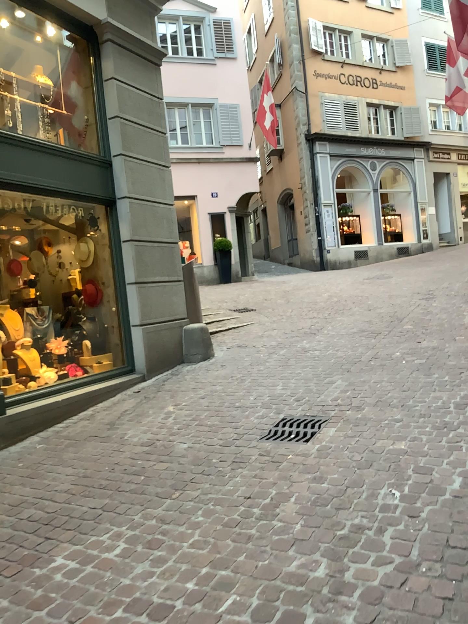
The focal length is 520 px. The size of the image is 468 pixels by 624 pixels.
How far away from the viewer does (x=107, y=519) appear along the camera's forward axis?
2721mm

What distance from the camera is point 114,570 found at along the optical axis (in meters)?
2.27

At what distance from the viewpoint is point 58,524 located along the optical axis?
274 cm

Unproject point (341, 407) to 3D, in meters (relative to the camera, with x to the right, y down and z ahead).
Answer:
(0.83, 0.78, 3.97)

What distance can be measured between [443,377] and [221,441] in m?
1.94

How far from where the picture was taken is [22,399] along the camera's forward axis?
478 centimetres

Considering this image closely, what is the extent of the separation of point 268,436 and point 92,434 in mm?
1478

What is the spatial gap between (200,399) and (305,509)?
2.31 m

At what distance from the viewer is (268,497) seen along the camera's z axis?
269cm

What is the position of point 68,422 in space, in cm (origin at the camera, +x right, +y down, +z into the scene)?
(-144, 102, 457)

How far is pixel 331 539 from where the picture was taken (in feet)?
7.29

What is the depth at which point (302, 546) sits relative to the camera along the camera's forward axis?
2.20 meters

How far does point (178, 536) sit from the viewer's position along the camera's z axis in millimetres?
2455

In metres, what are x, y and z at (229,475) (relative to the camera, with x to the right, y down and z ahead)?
(-0.02, 0.99, 3.04)

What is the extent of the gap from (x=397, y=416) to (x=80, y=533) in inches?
84.6

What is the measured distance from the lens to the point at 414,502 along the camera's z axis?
2428 mm
